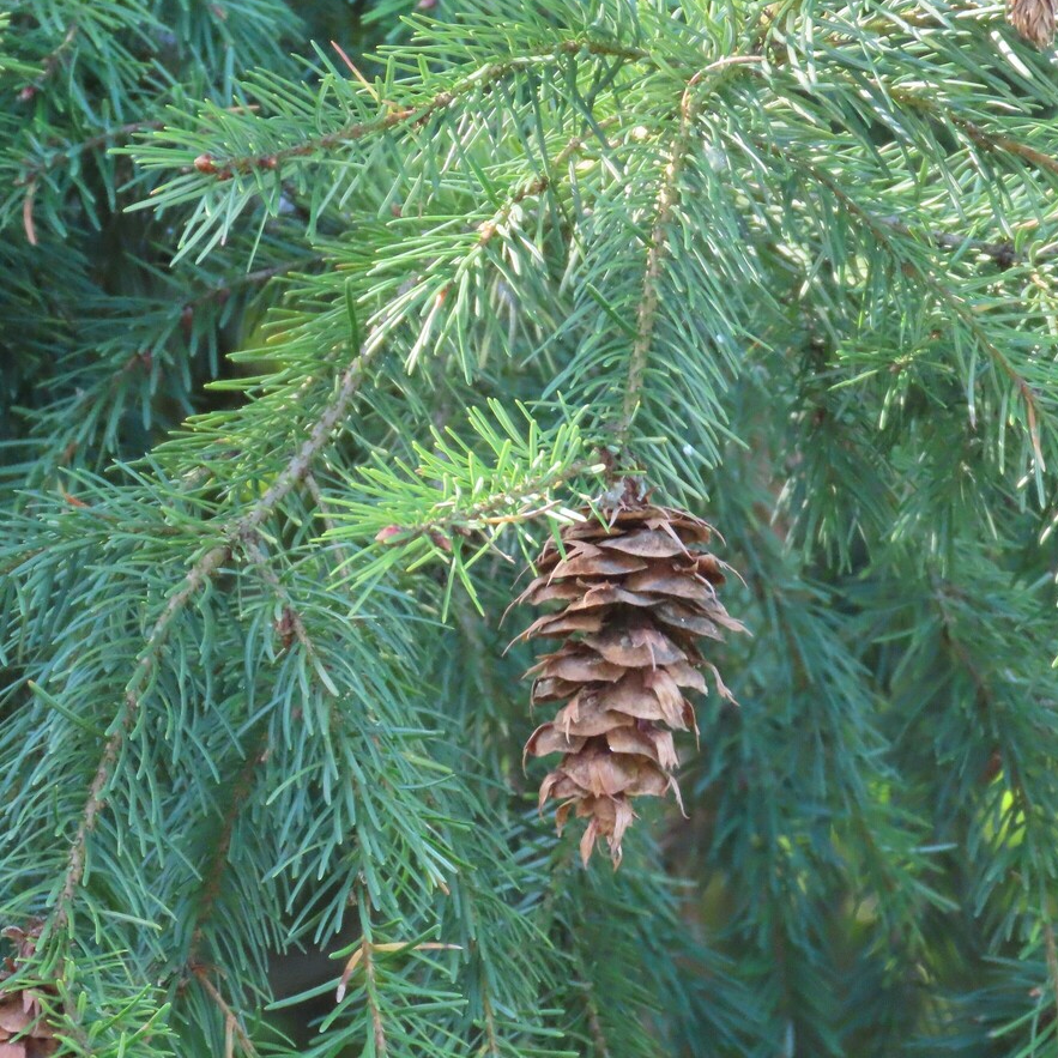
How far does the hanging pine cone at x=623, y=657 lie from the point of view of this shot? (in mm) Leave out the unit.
378
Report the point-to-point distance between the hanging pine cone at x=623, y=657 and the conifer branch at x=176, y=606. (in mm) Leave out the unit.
93
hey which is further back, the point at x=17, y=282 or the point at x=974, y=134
point at x=17, y=282
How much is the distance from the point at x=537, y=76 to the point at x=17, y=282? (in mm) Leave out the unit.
170
